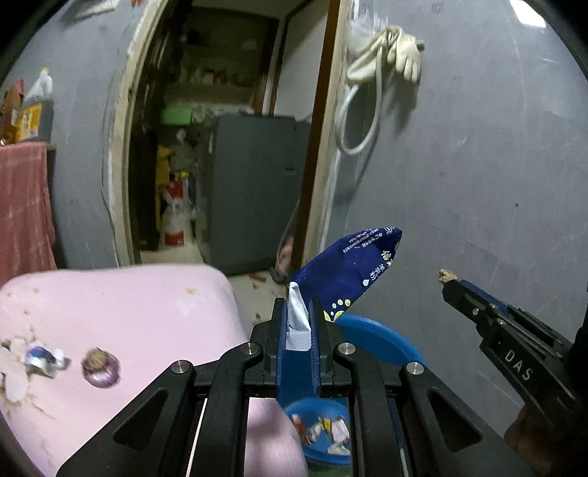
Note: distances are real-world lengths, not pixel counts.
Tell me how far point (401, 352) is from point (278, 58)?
2090mm

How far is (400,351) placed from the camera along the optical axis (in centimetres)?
32.9

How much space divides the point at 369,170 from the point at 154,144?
128.2 cm

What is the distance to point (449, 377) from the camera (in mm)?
489

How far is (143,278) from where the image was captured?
0.27 metres

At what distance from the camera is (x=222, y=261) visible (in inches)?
45.10

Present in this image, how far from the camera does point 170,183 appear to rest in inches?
52.65

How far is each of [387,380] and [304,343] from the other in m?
0.06

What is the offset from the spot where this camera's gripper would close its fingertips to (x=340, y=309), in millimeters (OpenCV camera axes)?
(30, 6, 11)

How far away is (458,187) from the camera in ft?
1.56

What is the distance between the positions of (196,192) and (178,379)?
61.33 inches

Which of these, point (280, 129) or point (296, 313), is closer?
point (296, 313)

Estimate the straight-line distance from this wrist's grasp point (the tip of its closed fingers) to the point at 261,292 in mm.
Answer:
1045

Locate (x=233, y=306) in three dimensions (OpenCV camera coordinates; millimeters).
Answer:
(-80, 77, 280)

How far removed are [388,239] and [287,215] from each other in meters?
1.06

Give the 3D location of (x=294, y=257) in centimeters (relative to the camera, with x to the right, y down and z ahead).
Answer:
(-0.5, 4.4, 102.8)

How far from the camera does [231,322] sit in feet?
0.78

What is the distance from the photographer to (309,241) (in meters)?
0.92

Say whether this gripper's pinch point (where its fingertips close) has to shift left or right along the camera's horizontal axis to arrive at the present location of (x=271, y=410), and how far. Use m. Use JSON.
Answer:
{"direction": "left", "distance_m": 0.019}

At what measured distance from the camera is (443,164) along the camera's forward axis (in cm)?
50.6

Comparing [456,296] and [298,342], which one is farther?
[456,296]

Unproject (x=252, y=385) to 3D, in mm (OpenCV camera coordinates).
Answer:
(-14, 46, 63)

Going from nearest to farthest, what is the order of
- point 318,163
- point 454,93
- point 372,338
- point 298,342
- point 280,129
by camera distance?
point 298,342, point 372,338, point 454,93, point 318,163, point 280,129

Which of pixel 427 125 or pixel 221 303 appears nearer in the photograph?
pixel 221 303

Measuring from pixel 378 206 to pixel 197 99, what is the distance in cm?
166.7

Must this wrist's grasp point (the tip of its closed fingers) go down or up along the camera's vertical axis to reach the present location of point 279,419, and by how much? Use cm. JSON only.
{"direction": "down", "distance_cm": 10.0}

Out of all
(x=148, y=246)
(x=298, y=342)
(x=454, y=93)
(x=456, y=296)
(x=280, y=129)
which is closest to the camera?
(x=298, y=342)
